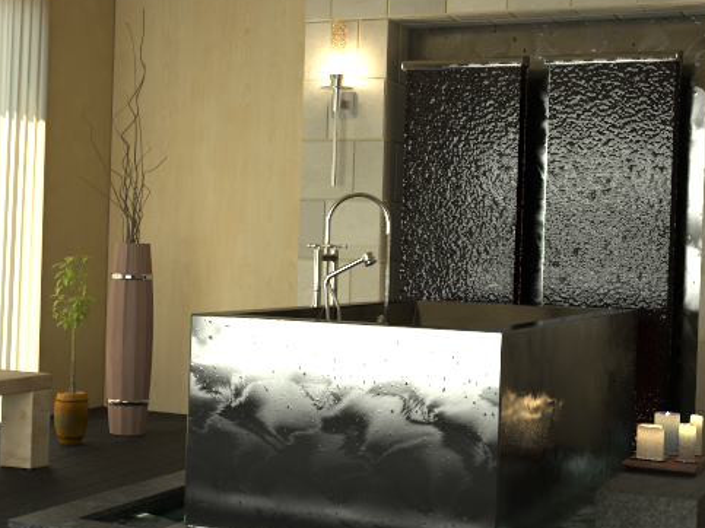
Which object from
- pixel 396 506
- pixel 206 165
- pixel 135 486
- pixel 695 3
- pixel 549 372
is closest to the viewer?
pixel 396 506

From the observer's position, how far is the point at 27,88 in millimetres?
6780

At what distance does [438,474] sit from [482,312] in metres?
2.03

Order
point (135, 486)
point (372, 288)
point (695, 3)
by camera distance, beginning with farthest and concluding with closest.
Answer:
point (372, 288) > point (695, 3) > point (135, 486)

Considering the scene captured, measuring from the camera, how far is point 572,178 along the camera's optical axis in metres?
6.23

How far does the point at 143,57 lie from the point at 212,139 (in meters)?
0.68

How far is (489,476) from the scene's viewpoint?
3.88 meters

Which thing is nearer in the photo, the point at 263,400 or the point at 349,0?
the point at 263,400

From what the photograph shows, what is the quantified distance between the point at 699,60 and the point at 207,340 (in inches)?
126

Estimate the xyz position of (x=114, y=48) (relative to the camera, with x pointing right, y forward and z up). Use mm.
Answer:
(-1406, 7578, 1273)

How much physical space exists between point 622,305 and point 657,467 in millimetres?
1524

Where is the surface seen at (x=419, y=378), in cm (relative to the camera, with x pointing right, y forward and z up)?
(20, 397, -35)

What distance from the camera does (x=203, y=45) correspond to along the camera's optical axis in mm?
7351

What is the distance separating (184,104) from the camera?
7.40 m

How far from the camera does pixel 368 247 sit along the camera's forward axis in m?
6.61

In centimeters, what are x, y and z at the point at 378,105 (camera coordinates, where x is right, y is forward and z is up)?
(13, 659, 80)

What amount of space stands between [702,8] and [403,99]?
156cm

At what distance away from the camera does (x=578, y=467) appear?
4855 mm

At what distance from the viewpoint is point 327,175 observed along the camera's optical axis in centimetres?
669

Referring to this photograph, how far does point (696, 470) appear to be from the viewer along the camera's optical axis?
473 cm

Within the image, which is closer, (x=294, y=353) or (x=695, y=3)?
(x=294, y=353)

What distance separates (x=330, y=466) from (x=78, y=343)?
360 cm

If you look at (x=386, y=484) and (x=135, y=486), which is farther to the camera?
(x=135, y=486)
